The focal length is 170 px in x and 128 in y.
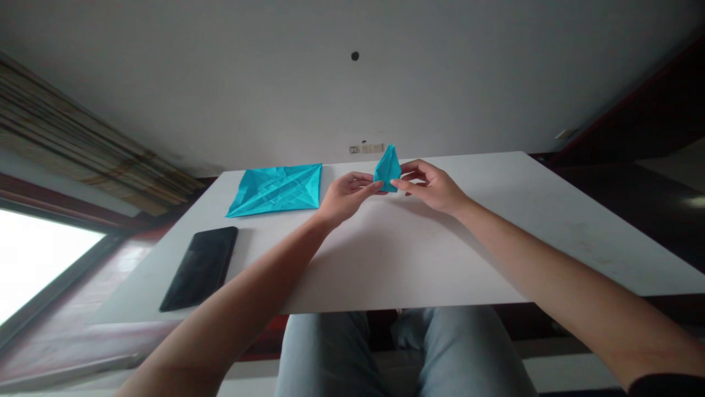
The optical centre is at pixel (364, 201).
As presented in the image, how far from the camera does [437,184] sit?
26.8cm

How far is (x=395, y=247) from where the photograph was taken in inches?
11.74

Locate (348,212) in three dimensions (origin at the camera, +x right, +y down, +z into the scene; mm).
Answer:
(-25, 23, 274)

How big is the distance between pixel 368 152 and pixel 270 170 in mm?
916

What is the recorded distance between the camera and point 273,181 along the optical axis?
461 mm

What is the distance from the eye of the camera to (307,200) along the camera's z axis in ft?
1.304

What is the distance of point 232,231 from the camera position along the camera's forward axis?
34.1cm

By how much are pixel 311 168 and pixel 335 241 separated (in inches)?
11.55

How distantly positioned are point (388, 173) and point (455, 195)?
0.115 metres

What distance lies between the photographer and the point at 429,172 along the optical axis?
0.899 ft

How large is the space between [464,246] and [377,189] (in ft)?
0.641

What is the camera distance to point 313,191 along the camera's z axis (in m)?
0.414

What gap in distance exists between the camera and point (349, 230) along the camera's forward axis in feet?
1.067

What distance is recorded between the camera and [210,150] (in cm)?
127.1

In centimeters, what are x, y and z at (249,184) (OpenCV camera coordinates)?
(-30.2, -6.0, 44.9)

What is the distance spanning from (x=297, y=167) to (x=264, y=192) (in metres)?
0.129

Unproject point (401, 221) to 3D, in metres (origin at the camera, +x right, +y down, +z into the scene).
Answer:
(0.073, 0.053, 0.334)
